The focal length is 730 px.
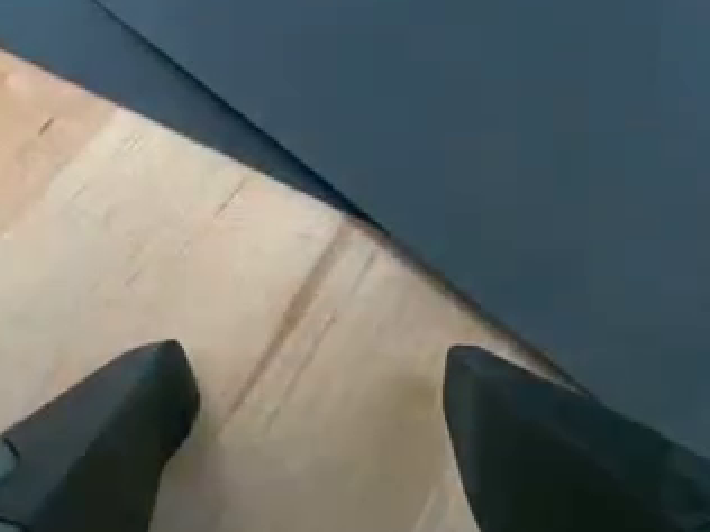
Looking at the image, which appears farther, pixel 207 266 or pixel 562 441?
pixel 207 266

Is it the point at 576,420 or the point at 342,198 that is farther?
the point at 342,198

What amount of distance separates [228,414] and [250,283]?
2.1cm

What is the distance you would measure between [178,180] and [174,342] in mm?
29

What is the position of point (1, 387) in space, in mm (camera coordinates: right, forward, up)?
(-53, 102, -18)

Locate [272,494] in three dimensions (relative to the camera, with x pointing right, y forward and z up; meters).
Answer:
(-0.012, 0.106, -0.033)

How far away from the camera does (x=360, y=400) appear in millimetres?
114

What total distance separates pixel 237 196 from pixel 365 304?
2.8 cm

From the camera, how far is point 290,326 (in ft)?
0.378

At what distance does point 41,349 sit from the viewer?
0.344ft

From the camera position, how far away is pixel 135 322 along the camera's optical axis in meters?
0.109

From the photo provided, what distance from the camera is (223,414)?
0.108m

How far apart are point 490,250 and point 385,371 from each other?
1.16 inches

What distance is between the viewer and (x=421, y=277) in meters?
0.126

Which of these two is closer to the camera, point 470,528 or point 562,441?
point 562,441

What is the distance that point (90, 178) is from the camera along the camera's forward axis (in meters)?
0.114

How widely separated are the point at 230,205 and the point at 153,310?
0.022 meters

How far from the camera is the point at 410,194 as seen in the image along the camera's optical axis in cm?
12.9

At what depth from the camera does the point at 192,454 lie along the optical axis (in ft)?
0.344

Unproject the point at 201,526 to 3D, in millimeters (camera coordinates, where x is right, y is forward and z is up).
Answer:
(-22, 102, -37)

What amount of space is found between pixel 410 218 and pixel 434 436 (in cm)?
3.6
